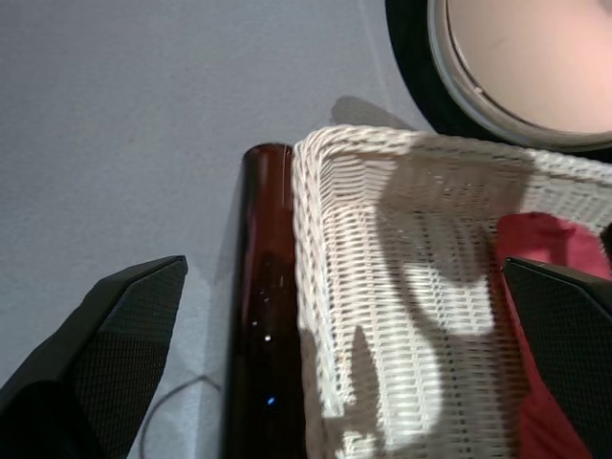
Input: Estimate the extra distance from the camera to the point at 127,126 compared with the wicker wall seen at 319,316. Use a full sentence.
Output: The additional distance from the camera to the point at 127,126, beyond the wicker wall seen at 319,316, is 20 in.
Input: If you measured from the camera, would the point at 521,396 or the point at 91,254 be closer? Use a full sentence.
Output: Of the point at 521,396 and the point at 91,254, the lower depth value goes to the point at 521,396.
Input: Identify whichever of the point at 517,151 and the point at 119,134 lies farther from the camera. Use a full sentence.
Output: From the camera's viewpoint, the farther of the point at 517,151 and the point at 119,134 is the point at 119,134.
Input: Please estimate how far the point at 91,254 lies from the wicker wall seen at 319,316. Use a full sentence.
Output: The estimated distance from the wicker wall seen at 319,316 to the point at 91,254 is 20 in.
